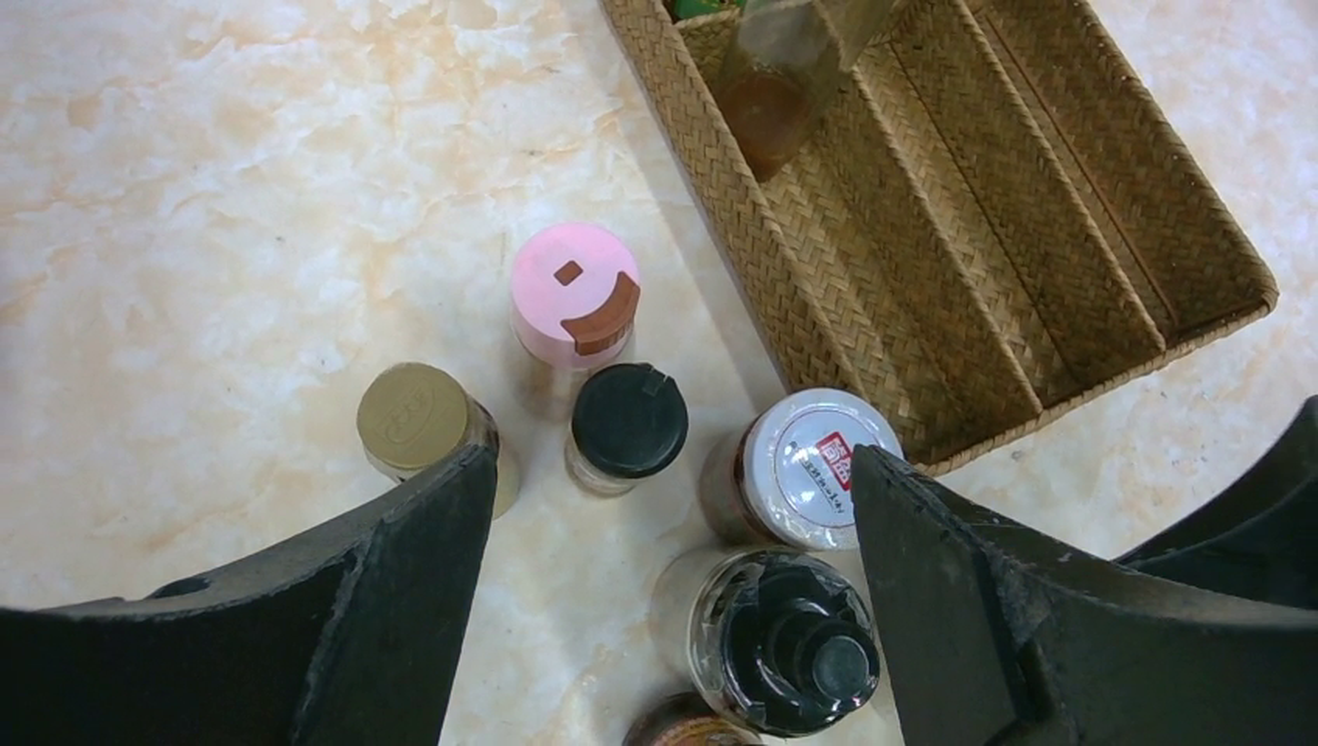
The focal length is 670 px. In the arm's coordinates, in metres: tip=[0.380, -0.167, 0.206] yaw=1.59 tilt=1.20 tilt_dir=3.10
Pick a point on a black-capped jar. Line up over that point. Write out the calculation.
Black-capped jar: at (625, 421)
Going straight down, the gripper lands at: (608, 534)
Error right in the picture ≈ -0.003 m
Error up in the picture ≈ 0.029 m
Picture right, in the arm's axes = (cos(yaw), sin(yaw)) = (cos(1.59), sin(1.59)) = (-0.019, 1.000)
Picture up, in the arm's axes = (-sin(yaw), cos(yaw)) = (-1.000, -0.019)
Move = error right × picture right + error up × picture up = -0.003 × (-0.019, 1.000) + 0.029 × (-1.000, -0.019) = (-0.029, -0.004) m
Goal = tip + move = (0.380, -0.167) + (-0.029, -0.004) = (0.351, -0.171) m
Distance to move = √((-0.029)² + (-0.004)²) = 0.029 m
Lined up to begin with (within 0.02 m)? 0.029 ≥ 0.02, so no
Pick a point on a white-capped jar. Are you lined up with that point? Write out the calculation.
White-capped jar: at (815, 462)
Going straight down, the gripper lands at: (608, 534)
Error right in the picture ≈ 0.069 m
Error up in the picture ≈ 0.019 m
Picture right, in the arm's axes = (cos(yaw), sin(yaw)) = (cos(1.59), sin(1.59)) = (-0.019, 1.000)
Picture up, in the arm's axes = (-sin(yaw), cos(yaw)) = (-1.000, -0.019)
Move = error right × picture right + error up × picture up = 0.069 × (-0.019, 1.000) + 0.019 × (-1.000, -0.019) = (-0.020, 0.069) m
Goal = tip + move = (0.380, -0.167) + (-0.020, 0.069) = (0.360, -0.098) m
Distance to move = √((-0.020)² + 0.069²) = 0.072 m
Lined up (within 0.02 m)? 0.072 ≥ 0.02, so no
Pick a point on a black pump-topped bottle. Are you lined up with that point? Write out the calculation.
Black pump-topped bottle: at (790, 641)
Going straight down, the gripper lands at: (608, 534)
Error right in the picture ≈ 0.047 m
Error up in the picture ≈ -0.042 m
Picture right, in the arm's axes = (cos(yaw), sin(yaw)) = (cos(1.59), sin(1.59)) = (-0.019, 1.000)
Picture up, in the arm's axes = (-sin(yaw), cos(yaw)) = (-1.000, -0.019)
Move = error right × picture right + error up × picture up = 0.047 × (-0.019, 1.000) + (-0.042) × (-1.000, -0.019) = (0.041, 0.048) m
Goal = tip + move = (0.380, -0.167) + (0.041, 0.048) = (0.421, -0.119) m
Distance to move = √(0.041² + 0.048²) = 0.063 m
Lined up (within 0.02 m)? 0.063 ≥ 0.02, so no
